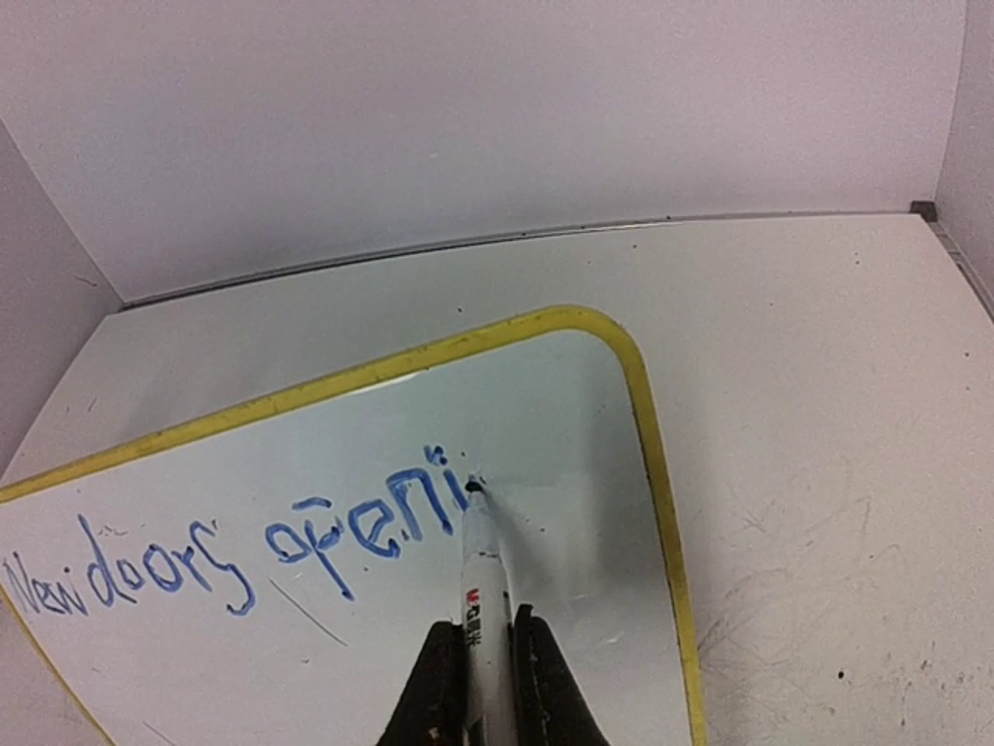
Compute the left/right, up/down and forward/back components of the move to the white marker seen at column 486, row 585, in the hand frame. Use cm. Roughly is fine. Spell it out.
Zero centimetres left, then one centimetre up, then one centimetre forward
